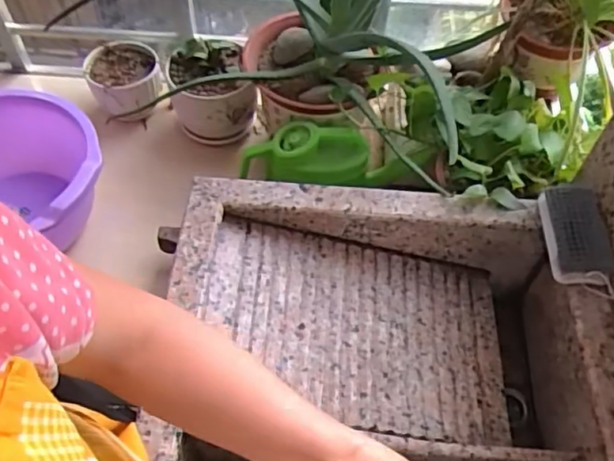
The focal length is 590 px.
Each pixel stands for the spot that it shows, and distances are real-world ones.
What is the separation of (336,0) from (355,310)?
0.48 m

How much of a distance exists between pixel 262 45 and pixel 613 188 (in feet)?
2.09

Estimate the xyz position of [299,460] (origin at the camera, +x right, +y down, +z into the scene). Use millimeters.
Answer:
(-6, 174, 445)

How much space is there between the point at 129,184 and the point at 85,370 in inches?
29.83

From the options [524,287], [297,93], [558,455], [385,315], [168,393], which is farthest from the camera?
[297,93]

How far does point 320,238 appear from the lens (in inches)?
32.45

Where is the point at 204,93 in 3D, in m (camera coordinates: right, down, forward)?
(-0.184, -0.246, 1.055)

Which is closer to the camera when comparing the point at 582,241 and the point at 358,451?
the point at 358,451

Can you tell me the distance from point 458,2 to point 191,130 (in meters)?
0.55

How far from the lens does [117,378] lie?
40.6cm

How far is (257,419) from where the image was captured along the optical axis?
1.430ft

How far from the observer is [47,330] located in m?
0.30

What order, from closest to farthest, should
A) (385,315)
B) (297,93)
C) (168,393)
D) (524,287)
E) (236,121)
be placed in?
(168,393) < (385,315) < (524,287) < (297,93) < (236,121)

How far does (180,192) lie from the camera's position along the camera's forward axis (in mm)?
1097

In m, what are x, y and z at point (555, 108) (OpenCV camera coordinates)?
(0.429, -0.211, 1.014)

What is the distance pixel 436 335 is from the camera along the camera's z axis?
0.80 m

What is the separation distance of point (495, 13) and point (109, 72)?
0.73 metres

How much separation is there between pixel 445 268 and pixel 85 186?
1.906 ft

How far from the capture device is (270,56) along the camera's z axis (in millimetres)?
1054

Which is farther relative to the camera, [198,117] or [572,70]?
[198,117]

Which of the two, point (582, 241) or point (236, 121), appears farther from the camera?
point (236, 121)

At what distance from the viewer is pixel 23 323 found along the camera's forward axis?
0.28 m

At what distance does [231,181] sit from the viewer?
795mm
